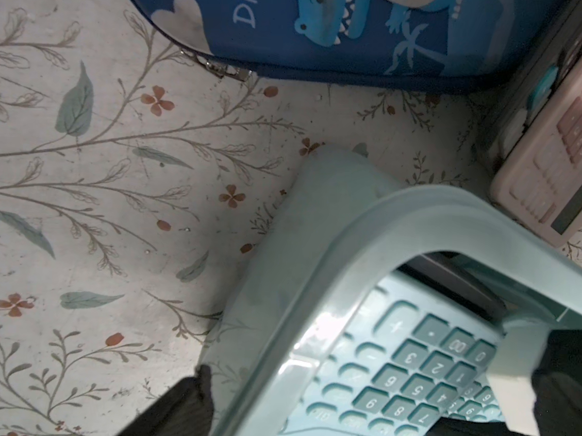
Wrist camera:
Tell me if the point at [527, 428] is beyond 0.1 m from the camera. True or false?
true
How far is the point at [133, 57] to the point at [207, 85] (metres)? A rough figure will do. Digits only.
0.03
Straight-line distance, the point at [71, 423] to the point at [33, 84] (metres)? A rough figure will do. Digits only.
0.22
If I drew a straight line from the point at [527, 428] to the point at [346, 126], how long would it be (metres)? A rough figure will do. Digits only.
0.18
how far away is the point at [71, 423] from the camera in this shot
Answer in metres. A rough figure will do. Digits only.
0.29
